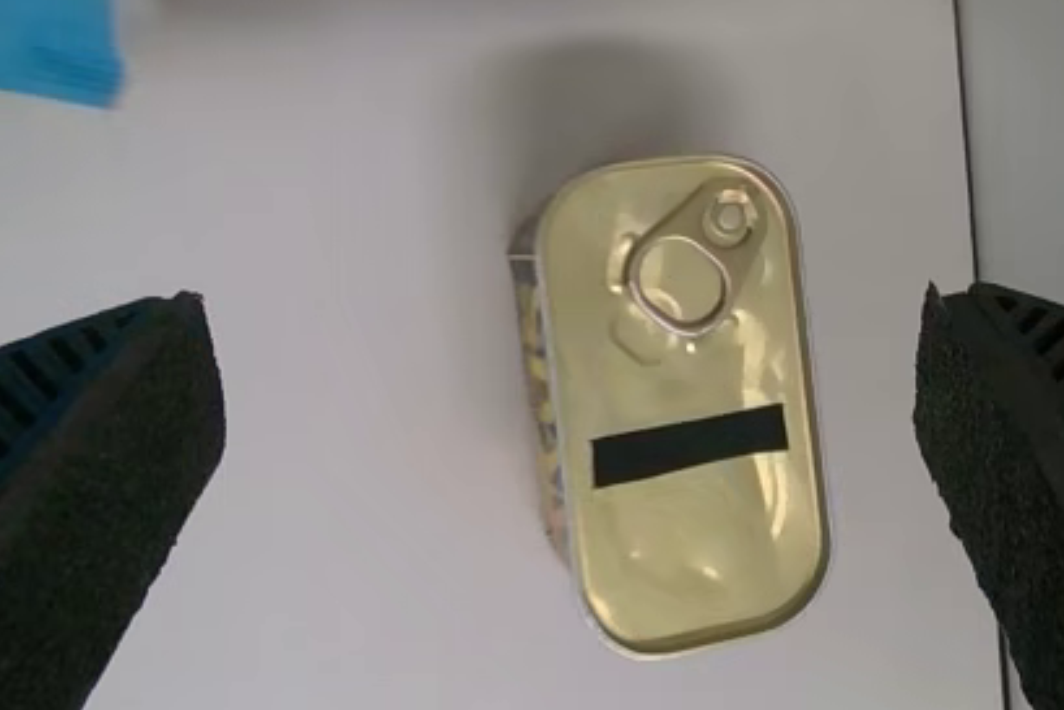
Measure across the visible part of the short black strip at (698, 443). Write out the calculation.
Real size: about 3.7 cm
Edges: (595, 464), (784, 427)
Size in pixels = sqrt((784 - 595)^2 + (464 - 427)^2) = 193 px
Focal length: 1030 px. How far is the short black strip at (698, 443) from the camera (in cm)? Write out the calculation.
Distance = focal length * real size / size in pixels = 1030 * 3.7 / 193 = 19.7 cm
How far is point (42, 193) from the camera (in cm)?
22.3
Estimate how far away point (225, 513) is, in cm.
23.2
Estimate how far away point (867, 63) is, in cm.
27.6
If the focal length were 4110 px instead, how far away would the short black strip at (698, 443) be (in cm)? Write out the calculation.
Distance = focal length * real size / size in pixels = 4110 * 3.7 / 193 = 78.8 cm
